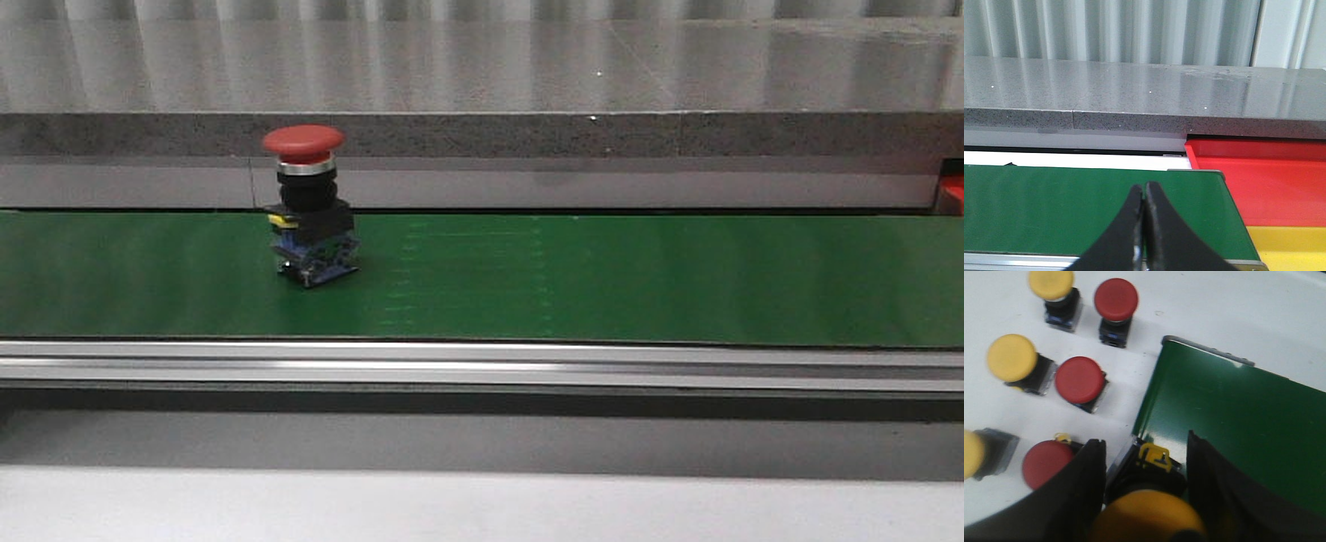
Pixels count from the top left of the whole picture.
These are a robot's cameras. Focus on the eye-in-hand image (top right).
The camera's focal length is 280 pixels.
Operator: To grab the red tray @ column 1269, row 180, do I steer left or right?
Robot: Right for the red tray @ column 1269, row 180.
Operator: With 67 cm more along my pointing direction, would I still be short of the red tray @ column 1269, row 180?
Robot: no
